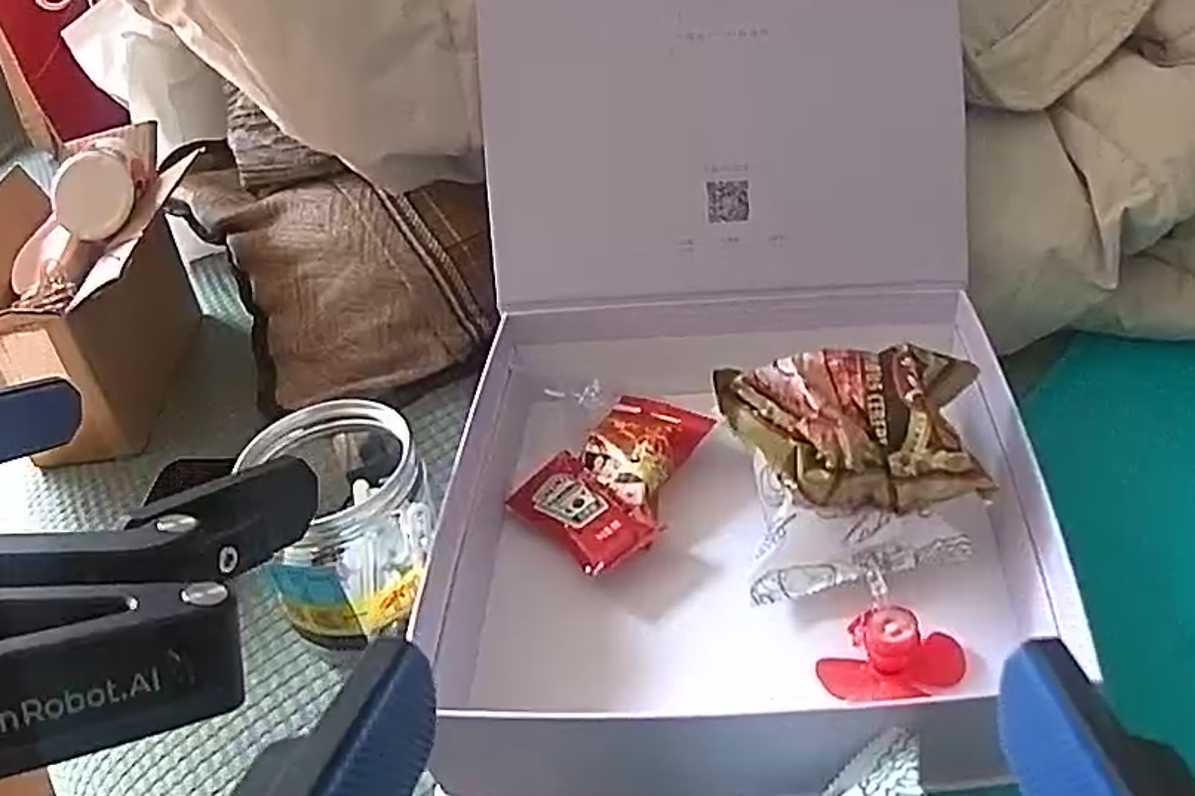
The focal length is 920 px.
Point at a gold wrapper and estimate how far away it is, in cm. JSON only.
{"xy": [851, 418], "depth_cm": 31.9}
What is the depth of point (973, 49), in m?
0.423
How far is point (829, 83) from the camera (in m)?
0.397
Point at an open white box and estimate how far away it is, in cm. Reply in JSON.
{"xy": [725, 737], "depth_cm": 26.5}
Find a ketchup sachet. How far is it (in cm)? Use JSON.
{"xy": [577, 515], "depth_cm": 37.7}
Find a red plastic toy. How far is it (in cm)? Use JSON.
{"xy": [896, 655], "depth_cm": 30.7}
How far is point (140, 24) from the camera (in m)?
0.483
